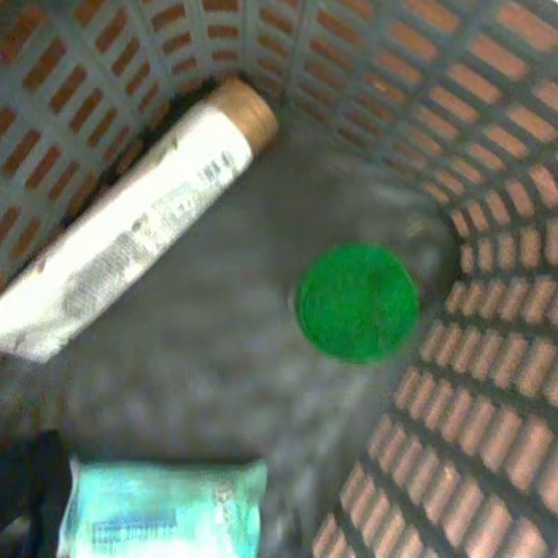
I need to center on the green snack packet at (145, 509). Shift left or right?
Left.
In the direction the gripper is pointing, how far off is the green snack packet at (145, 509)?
Approximately 15 cm.
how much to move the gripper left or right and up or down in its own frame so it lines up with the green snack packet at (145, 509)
Left 11 cm, then down 20 cm.
